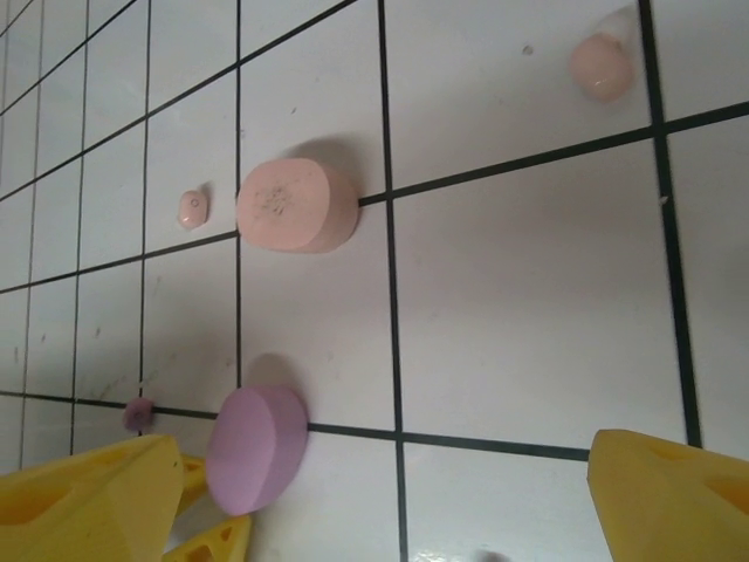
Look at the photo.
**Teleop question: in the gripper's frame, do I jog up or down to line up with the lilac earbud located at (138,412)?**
down

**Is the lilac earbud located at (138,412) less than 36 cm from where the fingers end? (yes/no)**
yes

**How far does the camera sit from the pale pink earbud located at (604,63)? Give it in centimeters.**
14.1 cm

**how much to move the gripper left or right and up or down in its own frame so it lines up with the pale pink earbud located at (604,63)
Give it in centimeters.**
6.8 cm to the right and 7.1 cm up

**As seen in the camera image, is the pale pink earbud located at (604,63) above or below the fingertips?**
above

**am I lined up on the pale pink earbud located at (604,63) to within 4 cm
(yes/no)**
no

